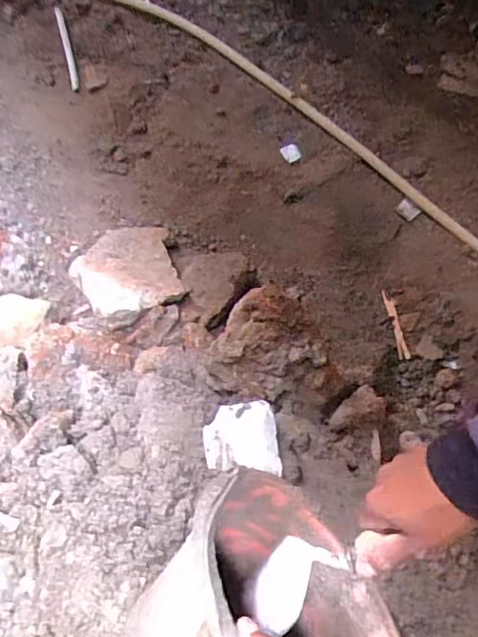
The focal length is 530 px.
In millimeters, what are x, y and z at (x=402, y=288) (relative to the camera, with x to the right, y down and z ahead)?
(335, -62, 1080)

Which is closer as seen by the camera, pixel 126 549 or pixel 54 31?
pixel 126 549

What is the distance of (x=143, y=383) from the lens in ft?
2.45

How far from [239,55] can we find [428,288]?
0.71 metres

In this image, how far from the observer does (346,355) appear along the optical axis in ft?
3.08

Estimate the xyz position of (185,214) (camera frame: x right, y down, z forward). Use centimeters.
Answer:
(-12.2, -23.6, 119.6)

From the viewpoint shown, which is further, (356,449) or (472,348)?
(472,348)

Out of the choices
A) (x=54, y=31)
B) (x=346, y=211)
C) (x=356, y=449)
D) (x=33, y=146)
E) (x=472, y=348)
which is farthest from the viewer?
(x=54, y=31)

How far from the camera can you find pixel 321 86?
1.22 m

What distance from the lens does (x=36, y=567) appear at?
0.58 metres

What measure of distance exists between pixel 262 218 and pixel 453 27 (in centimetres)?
61.5

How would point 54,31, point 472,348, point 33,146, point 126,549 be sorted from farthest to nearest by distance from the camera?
point 54,31
point 33,146
point 472,348
point 126,549

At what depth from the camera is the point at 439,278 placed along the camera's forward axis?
42.23 inches

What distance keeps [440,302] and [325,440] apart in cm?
43.8

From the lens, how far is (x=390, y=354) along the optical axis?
1.02 metres

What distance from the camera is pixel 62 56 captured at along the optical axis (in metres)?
1.38

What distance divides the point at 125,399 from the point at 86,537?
8.17 inches

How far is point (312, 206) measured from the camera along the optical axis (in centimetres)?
115.0

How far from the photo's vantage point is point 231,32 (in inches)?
51.30

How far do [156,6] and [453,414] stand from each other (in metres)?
1.20

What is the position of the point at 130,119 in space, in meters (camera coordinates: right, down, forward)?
(-0.267, -0.490, 1.292)

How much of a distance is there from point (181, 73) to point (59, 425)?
945 mm

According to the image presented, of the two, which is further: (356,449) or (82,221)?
(82,221)
